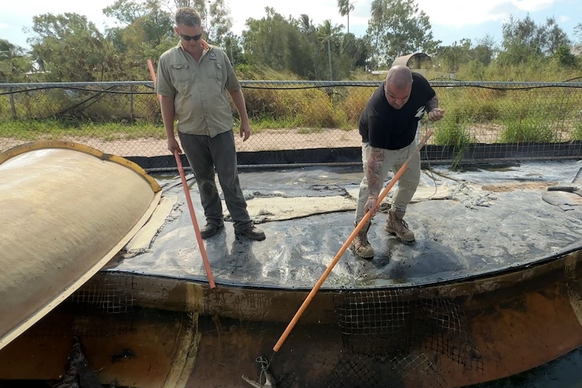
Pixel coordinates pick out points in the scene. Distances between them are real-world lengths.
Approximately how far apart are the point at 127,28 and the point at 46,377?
3199cm

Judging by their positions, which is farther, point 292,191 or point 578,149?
point 578,149

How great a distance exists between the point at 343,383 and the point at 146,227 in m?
2.24

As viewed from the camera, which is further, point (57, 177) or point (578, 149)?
point (578, 149)

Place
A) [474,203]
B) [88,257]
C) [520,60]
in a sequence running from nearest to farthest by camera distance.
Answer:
[88,257] < [474,203] < [520,60]

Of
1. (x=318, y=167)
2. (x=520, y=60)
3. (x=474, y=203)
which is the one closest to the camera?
(x=474, y=203)

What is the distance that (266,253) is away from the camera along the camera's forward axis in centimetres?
305

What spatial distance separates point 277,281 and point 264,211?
4.14ft

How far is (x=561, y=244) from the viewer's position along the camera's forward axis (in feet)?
10.2

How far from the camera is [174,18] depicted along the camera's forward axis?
2.65 meters

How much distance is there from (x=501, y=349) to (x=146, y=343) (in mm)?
2785

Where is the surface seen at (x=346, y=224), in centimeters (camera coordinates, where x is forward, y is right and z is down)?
(355, 54, 30)

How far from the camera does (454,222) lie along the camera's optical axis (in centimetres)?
356

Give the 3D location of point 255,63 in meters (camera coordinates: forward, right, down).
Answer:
(17.50, -1.72, -6.27)

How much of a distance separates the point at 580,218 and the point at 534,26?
34.9m

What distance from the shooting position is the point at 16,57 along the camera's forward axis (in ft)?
53.9

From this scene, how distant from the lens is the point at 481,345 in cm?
283

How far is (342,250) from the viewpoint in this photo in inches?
95.9

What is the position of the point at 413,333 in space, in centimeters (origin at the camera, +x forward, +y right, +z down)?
(270, 91, 104)

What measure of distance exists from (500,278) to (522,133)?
15.0 feet

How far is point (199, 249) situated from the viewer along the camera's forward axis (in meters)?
3.03

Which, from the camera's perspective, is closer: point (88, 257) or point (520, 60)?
point (88, 257)

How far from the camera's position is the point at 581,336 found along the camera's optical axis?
10.2 ft
